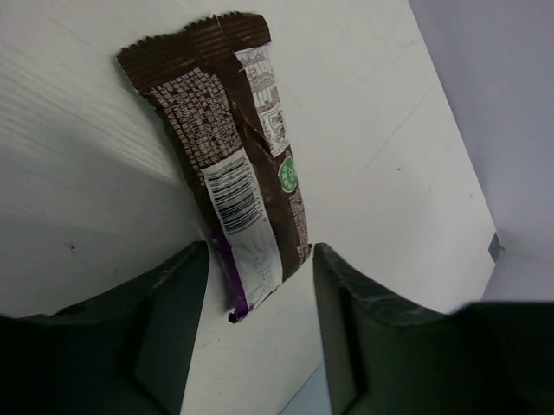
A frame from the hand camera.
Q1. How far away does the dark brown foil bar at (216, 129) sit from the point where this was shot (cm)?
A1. about 12.7cm

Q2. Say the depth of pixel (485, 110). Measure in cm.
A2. about 30.2cm

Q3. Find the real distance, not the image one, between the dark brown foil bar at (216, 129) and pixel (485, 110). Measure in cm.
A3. about 28.2cm

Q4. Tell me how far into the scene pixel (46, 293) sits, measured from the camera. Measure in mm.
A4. about 115mm

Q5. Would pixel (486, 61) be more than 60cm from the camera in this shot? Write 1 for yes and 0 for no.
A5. 0

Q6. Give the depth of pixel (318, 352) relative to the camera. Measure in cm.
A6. about 25.4cm

